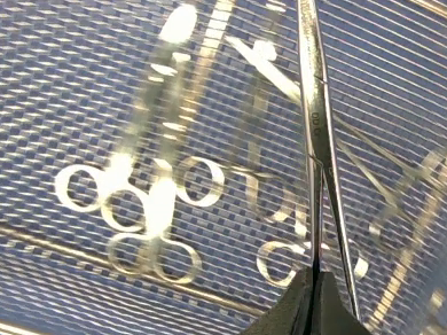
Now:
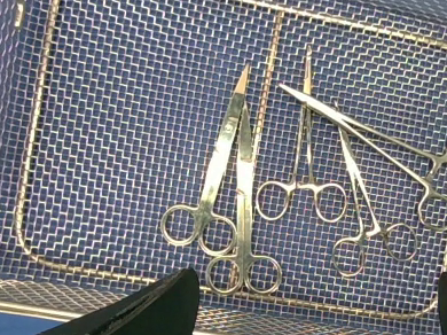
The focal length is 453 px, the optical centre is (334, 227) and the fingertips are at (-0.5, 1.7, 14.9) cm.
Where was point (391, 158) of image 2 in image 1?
[353, 157]
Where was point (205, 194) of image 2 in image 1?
[115, 157]
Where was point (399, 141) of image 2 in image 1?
[368, 138]
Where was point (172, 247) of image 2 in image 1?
[69, 210]
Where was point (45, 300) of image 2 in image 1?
out of view
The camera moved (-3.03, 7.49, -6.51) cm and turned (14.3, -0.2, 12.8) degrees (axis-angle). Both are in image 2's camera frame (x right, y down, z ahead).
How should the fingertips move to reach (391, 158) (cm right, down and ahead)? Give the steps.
In image 1: (353, 157)
Lens distortion: small
With the camera's turn undone = (353, 157) rotated by (-14.3, 0.2, -12.8) degrees = (351, 267)
Parallax in y = 267 - 158 = 109 px
Pixels from centre = 267 - 227 = 40 px
Depth = (focal length * move down - pixels from centre * move ahead) / parallax = (453 * 7.49 - 40 * (-6.51)) / 109 = (3392.97 - (-260.4)) / 109 = 3653.37 / 109 = 33.5 cm
Right of the camera = (x - centre x) * depth / focal length = (391 - 334) * 33.5 / 453 = 4.2 cm
Down from the camera = (y - centre y) * depth / focal length = (158 - 227) * 33.5 / 453 = -5.1 cm
From the fingertips = (right, down, depth) - fingertips = (4.2, -5.1, 33.5) - (-0.5, 1.7, 14.9) = (4.7, -6.8, 18.6) cm
If I closed now, would that point be between the fingertips? no
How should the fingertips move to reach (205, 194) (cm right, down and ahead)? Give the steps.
In image 1: (115, 157)
Lens distortion: small
With the camera's turn undone = (115, 157) rotated by (-14.3, 0.2, -12.8) degrees = (118, 320)
Parallax in y = 320 - 194 = 126 px
Pixels from centre = 320 - 227 = 93 px
Depth = (focal length * move down - pixels from centre * move ahead) / parallax = (453 * 7.49 - 93 * (-6.51)) / 126 = (3392.97 - (-605.43)) / 126 = 3998.4 / 126 = 31.7 cm
Right of the camera = (x - centre x) * depth / focal length = (205 - 334) * 31.7 / 453 = -9.0 cm
Down from the camera = (y - centre y) * depth / focal length = (194 - 227) * 31.7 / 453 = -2.3 cm
From the fingertips = (right, down, depth) - fingertips = (-9.0, -2.3, 31.7) - (-0.5, 1.7, 14.9) = (-8.5, -4.0, 16.8) cm
If I closed now, would that point be between the fingertips? no
